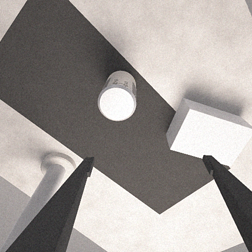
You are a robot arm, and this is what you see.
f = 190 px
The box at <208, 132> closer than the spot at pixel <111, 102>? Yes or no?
No
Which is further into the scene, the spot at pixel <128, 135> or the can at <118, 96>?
The more distant is the spot at pixel <128, 135>.
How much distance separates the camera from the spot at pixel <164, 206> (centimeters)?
Its depth is about 61.2 cm.
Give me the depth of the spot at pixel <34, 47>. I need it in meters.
Its depth is about 0.414 m.
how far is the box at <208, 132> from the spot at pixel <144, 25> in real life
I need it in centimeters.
Approximately 25.7 cm.
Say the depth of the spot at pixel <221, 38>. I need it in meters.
0.386 m.
